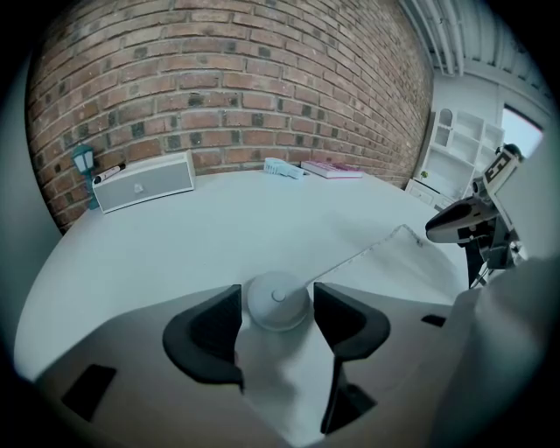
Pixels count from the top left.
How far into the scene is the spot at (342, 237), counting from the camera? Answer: 18.3cm
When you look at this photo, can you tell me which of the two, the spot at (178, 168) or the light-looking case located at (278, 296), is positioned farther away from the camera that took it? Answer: The spot at (178, 168)
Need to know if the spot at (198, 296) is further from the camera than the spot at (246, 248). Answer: Nope
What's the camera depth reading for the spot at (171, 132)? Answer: 26.7cm
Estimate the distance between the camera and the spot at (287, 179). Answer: 37.6cm
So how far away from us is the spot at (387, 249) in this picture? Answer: 16.6cm
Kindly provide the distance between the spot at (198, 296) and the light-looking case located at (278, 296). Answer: 5.4cm
